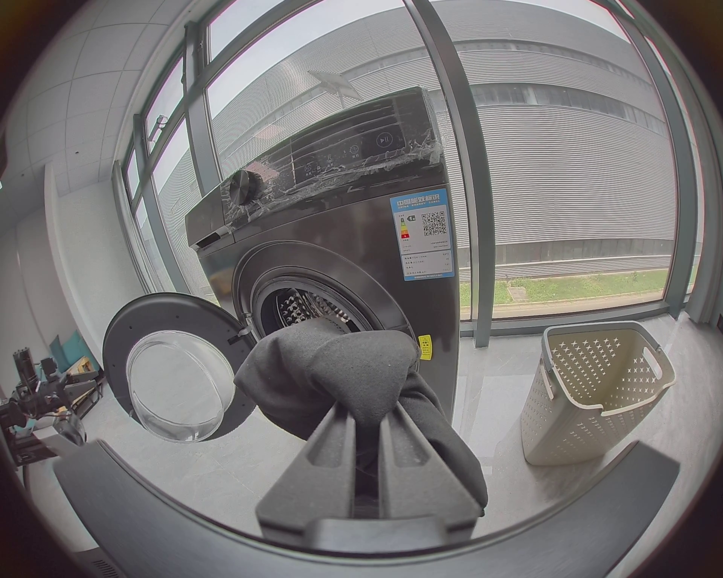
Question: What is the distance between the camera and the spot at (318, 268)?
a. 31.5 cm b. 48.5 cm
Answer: a

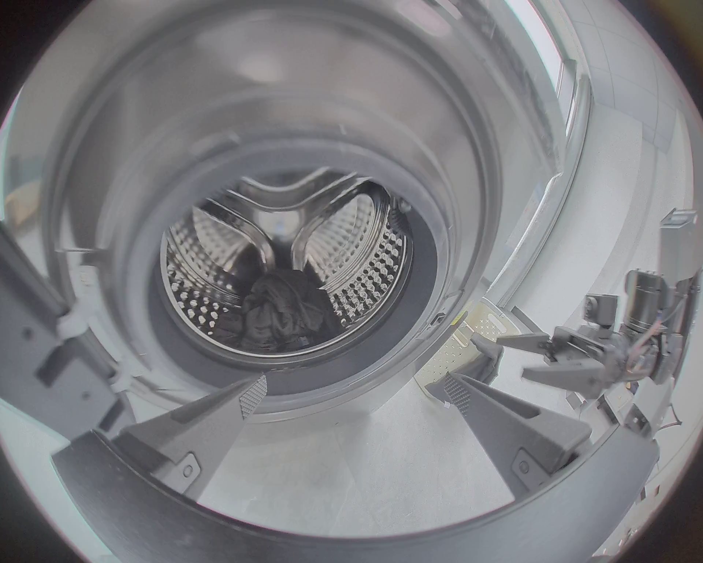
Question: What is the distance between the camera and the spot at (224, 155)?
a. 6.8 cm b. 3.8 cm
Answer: a

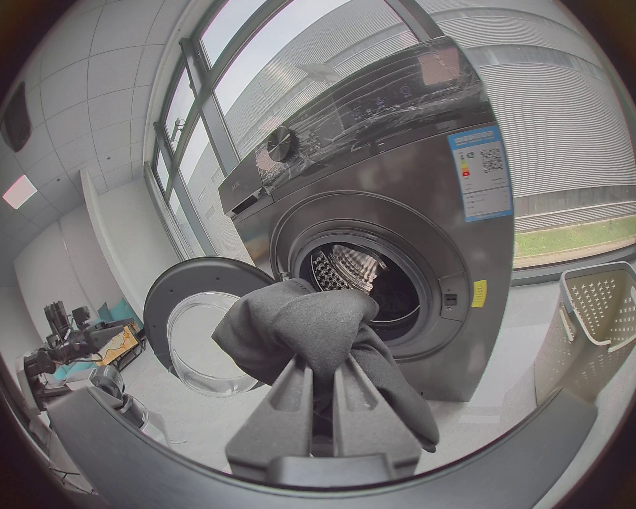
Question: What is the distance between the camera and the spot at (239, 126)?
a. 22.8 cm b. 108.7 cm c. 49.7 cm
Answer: b

